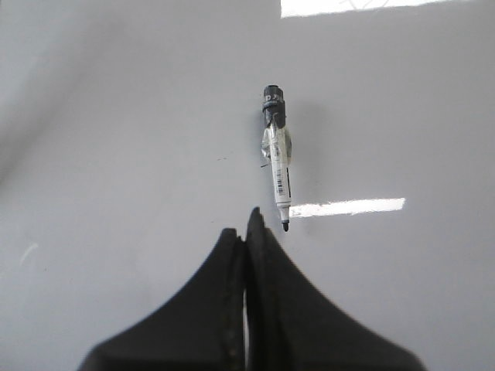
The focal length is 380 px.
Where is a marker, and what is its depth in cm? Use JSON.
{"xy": [275, 144], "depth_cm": 35.4}
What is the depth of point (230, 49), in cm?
39.9
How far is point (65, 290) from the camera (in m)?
0.36
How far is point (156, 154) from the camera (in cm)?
38.0
